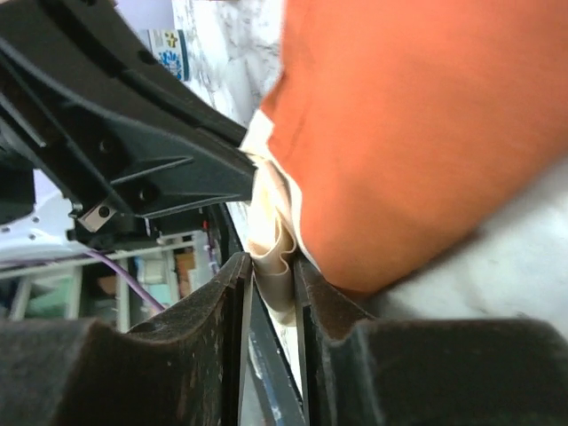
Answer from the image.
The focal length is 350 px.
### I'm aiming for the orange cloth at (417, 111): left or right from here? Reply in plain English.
The orange cloth? right.

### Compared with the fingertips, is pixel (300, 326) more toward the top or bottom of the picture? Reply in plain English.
Pixel (300, 326) is nearer the bottom of the picture than the fingertips.

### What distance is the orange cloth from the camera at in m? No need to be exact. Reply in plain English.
Estimated at 0.06 m.

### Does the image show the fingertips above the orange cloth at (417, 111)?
No.

